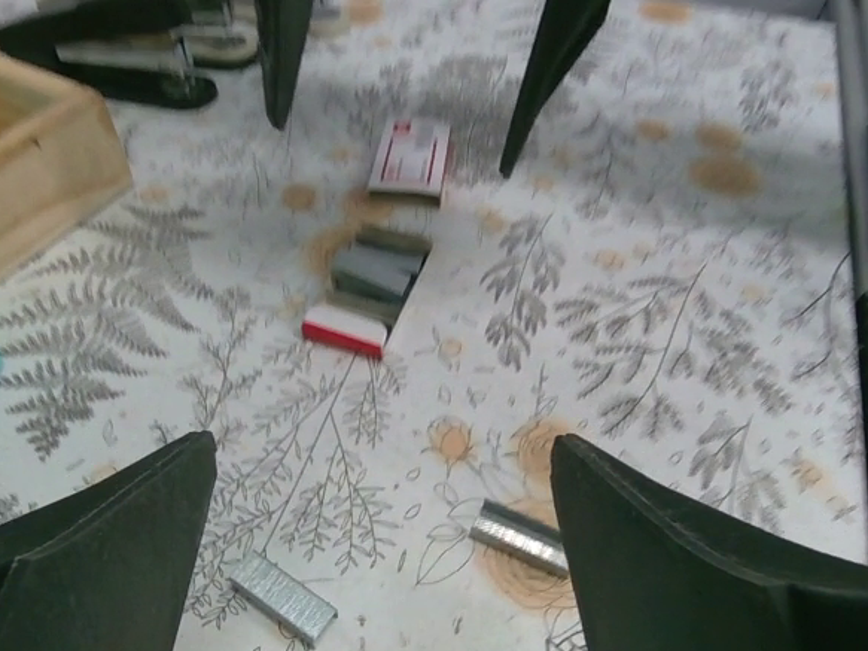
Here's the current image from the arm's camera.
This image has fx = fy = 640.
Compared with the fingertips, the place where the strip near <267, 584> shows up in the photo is lower.
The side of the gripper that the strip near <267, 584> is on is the left.
